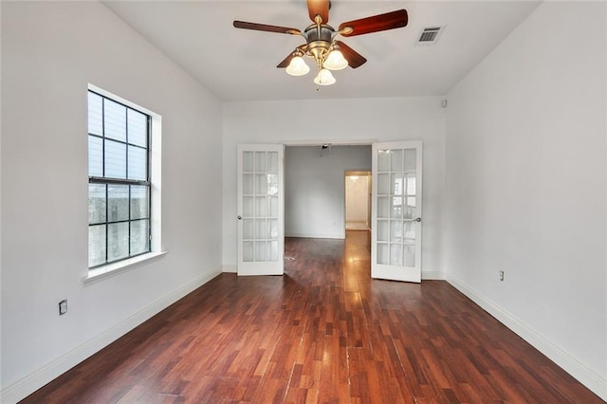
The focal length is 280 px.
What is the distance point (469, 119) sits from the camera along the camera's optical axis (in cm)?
357

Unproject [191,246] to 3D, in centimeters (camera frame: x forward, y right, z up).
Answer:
(374, -151, -59)

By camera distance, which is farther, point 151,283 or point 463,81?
point 463,81

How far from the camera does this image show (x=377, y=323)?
9.23 feet

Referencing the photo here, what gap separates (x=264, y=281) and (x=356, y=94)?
3211mm

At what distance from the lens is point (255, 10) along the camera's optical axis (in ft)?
7.73

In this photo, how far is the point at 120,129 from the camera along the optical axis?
105 inches

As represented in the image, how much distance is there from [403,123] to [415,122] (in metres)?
0.19

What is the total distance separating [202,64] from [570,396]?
14.4 ft

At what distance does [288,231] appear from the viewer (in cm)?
881

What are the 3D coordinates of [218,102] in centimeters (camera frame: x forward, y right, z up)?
(454, -138, 161)

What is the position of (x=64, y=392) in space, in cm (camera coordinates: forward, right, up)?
(179, -153, -122)

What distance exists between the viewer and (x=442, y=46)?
9.56 ft

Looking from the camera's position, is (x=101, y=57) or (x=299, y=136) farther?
(x=299, y=136)

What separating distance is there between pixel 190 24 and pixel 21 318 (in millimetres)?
2582

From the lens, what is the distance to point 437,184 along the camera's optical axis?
438cm

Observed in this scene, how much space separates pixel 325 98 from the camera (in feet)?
14.8

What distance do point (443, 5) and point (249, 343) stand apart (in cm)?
326

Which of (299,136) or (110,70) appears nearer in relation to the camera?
(110,70)

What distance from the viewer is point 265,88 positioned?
13.4 ft

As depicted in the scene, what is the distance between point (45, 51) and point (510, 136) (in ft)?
12.7

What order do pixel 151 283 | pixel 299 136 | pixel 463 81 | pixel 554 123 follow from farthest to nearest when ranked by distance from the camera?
pixel 299 136 > pixel 463 81 > pixel 151 283 > pixel 554 123

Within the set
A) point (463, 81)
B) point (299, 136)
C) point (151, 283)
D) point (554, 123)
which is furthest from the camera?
point (299, 136)
